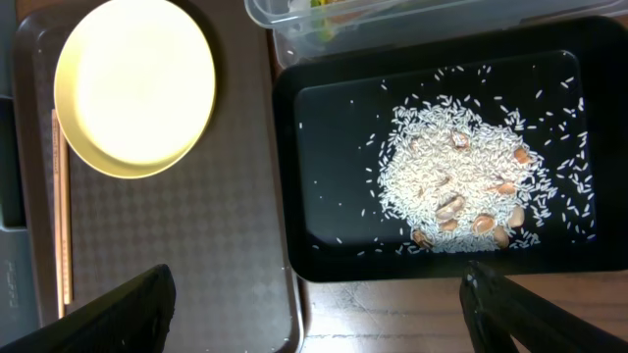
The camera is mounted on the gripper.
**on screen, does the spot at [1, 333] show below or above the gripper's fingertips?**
below

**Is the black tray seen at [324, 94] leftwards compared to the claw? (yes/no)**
no

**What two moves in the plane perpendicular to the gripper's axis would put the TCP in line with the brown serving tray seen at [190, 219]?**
left: 5.0 inches and down: 4.2 inches

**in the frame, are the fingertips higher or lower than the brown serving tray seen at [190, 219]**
lower

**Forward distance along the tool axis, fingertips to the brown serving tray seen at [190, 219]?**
8.2 inches

